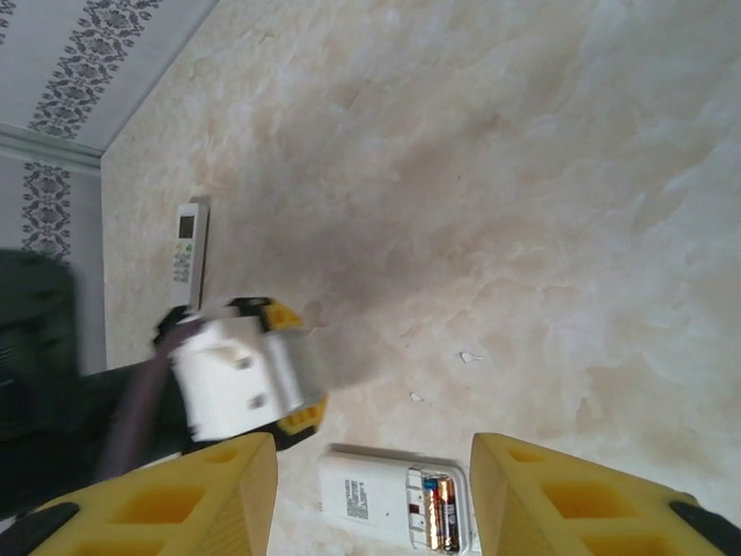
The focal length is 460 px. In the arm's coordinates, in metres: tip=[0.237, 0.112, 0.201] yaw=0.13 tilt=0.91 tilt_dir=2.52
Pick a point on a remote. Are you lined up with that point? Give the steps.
Remote: at (376, 498)
Spot straight below the gripper: (627, 382)
Error right in the image: about -0.159 m
Error up in the image: about -0.088 m
Image right, in the arm's axes = (cos(yaw), sin(yaw)) = (cos(0.13), sin(0.13)) = (0.992, 0.130)
Image up, in the arm's axes = (-sin(yaw), cos(yaw)) = (-0.130, 0.992)
Move = error right * image right + error up * image up = -0.159 * (0.992, 0.130) + (-0.088) * (-0.130, 0.992) = (-0.146, -0.108) m
Goal = tip + move = (0.237, 0.112) + (-0.146, -0.108) = (0.091, 0.004) m
Length of the move = sqrt((-0.146)^2 + (-0.108)^2) = 0.182 m
Lined up (within 0.02 m)? 0.182 >= 0.02, so no
